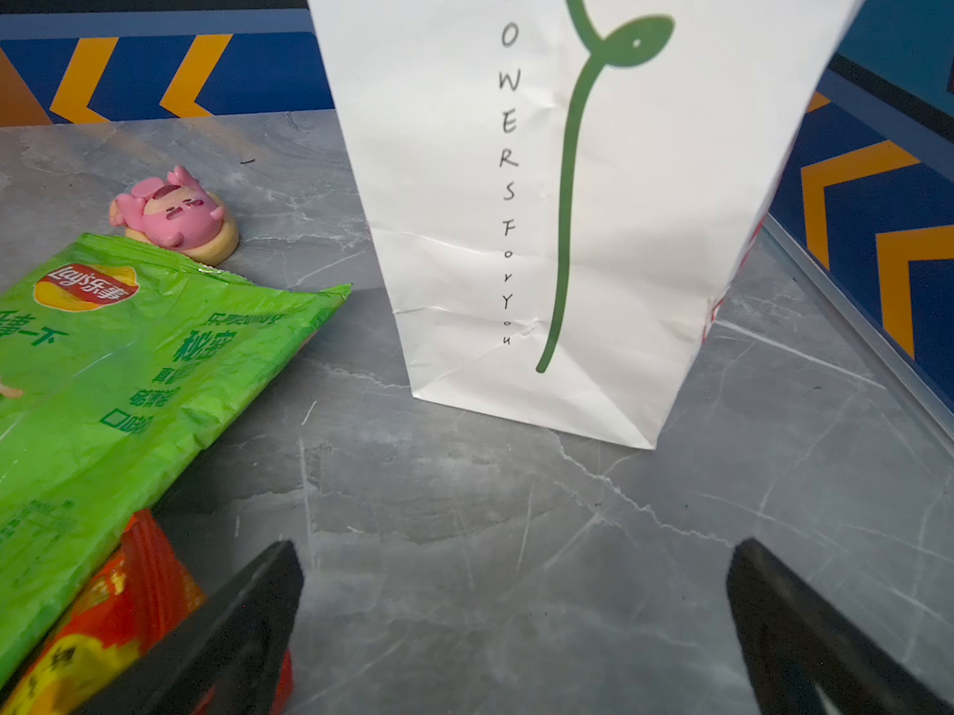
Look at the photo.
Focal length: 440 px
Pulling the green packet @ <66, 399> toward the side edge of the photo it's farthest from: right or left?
right
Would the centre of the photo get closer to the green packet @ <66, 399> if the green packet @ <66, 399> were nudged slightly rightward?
yes
